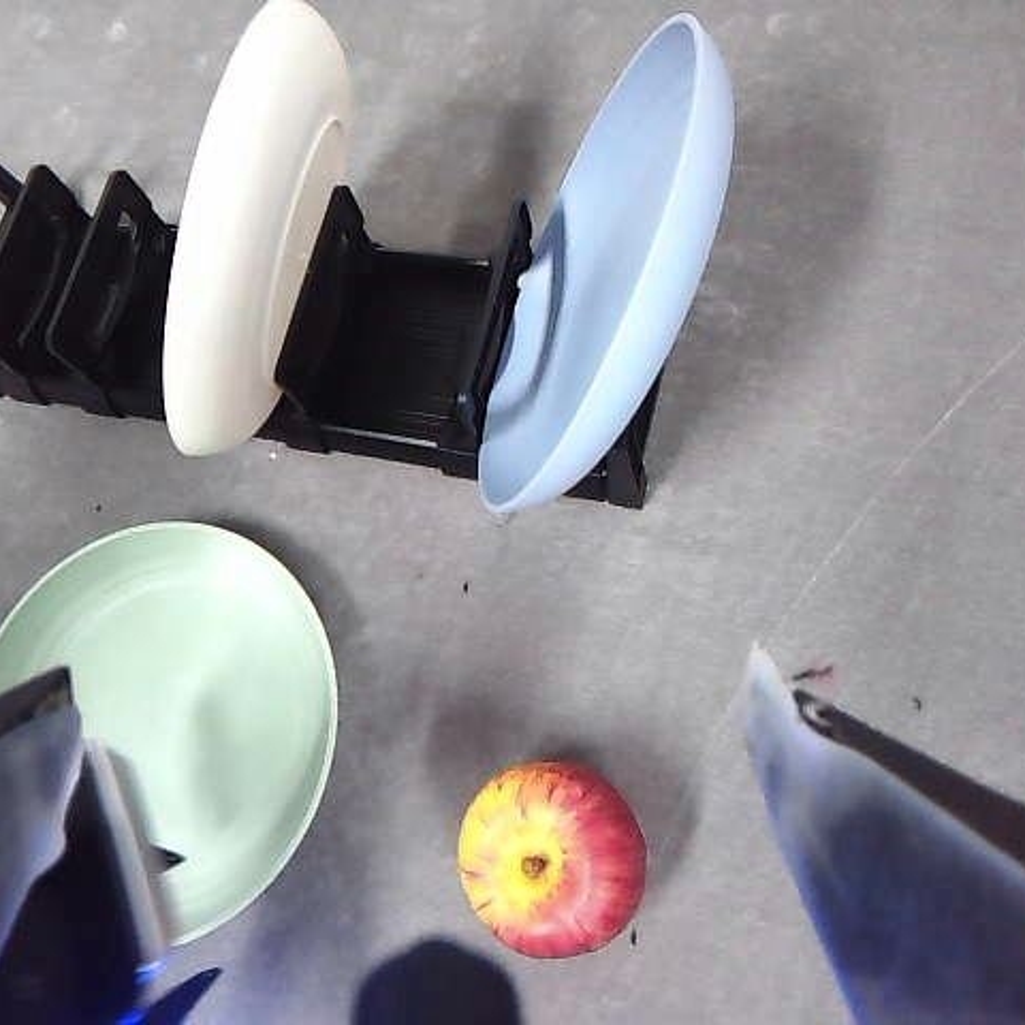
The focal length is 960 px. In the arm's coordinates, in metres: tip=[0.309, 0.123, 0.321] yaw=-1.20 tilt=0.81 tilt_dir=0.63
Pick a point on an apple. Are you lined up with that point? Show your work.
Apple: pixel (549, 842)
Spot straight below the gripper: (590, 840)
Offset right in the picture ≈ -0.014 m
Offset up in the picture ≈ -0.001 m
Picture right, in the arm's axes = (cos(yaw), sin(yaw)) = (cos(-1.20), sin(-1.20)) = (0.362, -0.932)
Picture up, in the arm's axes = (-sin(yaw), cos(yaw)) = (0.932, 0.362)
Move = offset right * picture right + offset up * picture up = -0.014 * (0.362, -0.932) + (-0.001) * (0.932, 0.362) = (-0.006, 0.013) m
Target = tip + move = (0.309, 0.123) + (-0.006, 0.013) = (0.303, 0.136) m
Distance to move = sqrt((-0.006)^2 + 0.013^2) = 0.014 m
Lined up (within 0.02 m)? 0.014 < 0.02, so yes
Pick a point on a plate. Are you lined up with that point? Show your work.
Plate: pixel (195, 650)
Spot straight below the gripper: (590, 840)
Offset right in the picture ≈ -0.196 m
Offset up in the picture ≈ 0.097 m
Picture right, in the arm's axes = (cos(yaw), sin(yaw)) = (cos(-1.20), sin(-1.20)) = (0.362, -0.932)
Picture up, in the arm's axes = (-sin(yaw), cos(yaw)) = (0.932, 0.362)
Move = offset right * picture right + offset up * picture up = -0.196 * (0.362, -0.932) + 0.097 * (0.932, 0.362) = (0.019, 0.218) m
Target = tip + move = (0.309, 0.123) + (0.019, 0.218) = (0.328, 0.341) m
Distance to move = sqrt(0.019^2 + 0.218^2) = 0.219 m
Lined up (within 0.02 m)? 0.219 >= 0.02, so no
